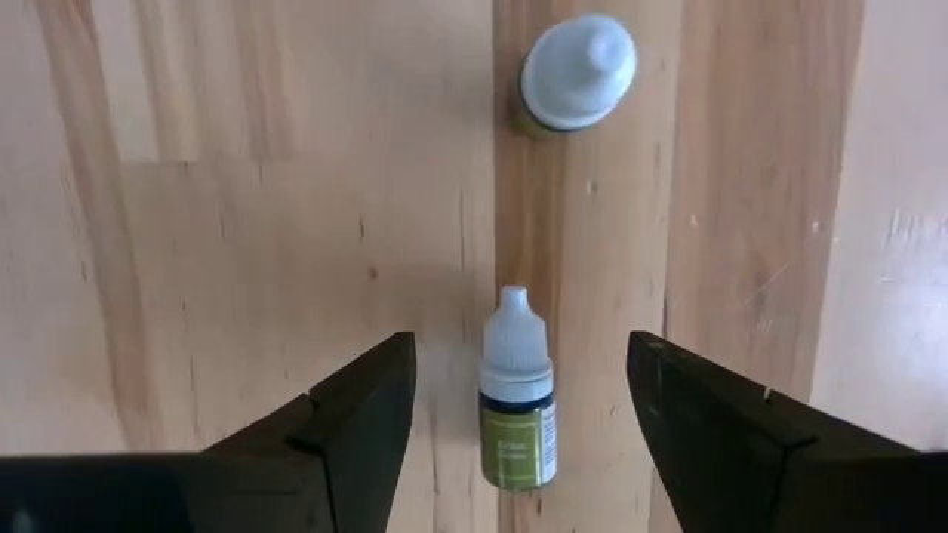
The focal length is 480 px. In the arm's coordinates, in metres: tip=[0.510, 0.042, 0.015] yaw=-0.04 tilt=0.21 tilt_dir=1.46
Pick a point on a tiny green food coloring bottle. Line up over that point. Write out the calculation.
Tiny green food coloring bottle: pixel (514, 430)
Going straight down, the gripper lands at: (528, 347)
Gap right in the image: about -0.003 m
Gap up in the image: about -0.019 m
Image right, in the arm's axes = (cos(yaw), sin(yaw)) = (cos(-0.04), sin(-0.04)) = (0.999, -0.040)
Image up, in the arm's axes = (-sin(yaw), cos(yaw)) = (0.040, 0.999)
Move = gap right * image right + gap up * image up = -0.003 * (0.999, -0.040) + (-0.019) * (0.040, 0.999) = (-0.004, -0.019) m
Goal = tip + move = (0.510, 0.042) + (-0.004, -0.019) = (0.506, 0.023) m
Length of the move = sqrt((-0.004)^2 + (-0.019)^2) = 0.019 m
Lined up to begin with (within 0.02 m)? 0.019 < 0.02, so yes
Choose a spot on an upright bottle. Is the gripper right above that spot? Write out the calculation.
Upright bottle: pixel (578, 71)
Going straight down, the gripper lands at: (528, 347)
Gap right in the image: about 0.004 m
Gap up in the image: about 0.054 m
Image right, in the arm's axes = (cos(yaw), sin(yaw)) = (cos(-0.04), sin(-0.04)) = (0.999, -0.040)
Image up, in the arm's axes = (-sin(yaw), cos(yaw)) = (0.040, 0.999)
Move = gap right * image right + gap up * image up = 0.004 * (0.999, -0.040) + 0.054 * (0.040, 0.999) = (0.006, 0.054) m
Goal = tip + move = (0.510, 0.042) + (0.006, 0.054) = (0.516, 0.096) m
Length of the move = sqrt(0.006^2 + 0.054^2) = 0.054 m
Lined up (within 0.02 m)? 0.054 >= 0.02, so no
